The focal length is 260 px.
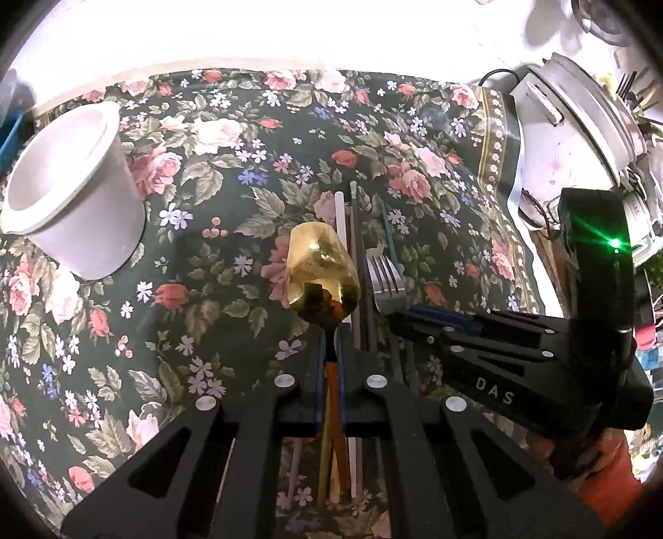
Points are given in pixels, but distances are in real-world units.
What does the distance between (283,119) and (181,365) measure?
0.250 metres

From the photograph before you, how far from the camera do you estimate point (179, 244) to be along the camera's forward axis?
15.9cm

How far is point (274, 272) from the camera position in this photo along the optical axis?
176mm

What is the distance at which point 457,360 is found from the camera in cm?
10.5

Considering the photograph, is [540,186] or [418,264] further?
[540,186]

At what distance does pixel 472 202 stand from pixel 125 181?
368 millimetres

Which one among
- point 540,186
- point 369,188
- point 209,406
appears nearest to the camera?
point 209,406

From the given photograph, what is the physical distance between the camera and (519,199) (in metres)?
0.319

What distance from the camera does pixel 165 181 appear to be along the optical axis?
171 mm

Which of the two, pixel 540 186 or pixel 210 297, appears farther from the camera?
pixel 540 186

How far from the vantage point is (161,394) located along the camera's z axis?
0.119 meters

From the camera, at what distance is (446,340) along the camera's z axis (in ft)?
0.417

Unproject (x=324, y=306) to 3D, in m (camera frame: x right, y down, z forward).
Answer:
(-0.003, 0.016, 0.101)

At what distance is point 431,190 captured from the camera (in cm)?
27.1

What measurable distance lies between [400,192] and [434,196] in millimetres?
52

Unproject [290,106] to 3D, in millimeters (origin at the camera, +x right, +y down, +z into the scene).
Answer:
(-49, -189, 254)

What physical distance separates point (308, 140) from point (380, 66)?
7.68 inches
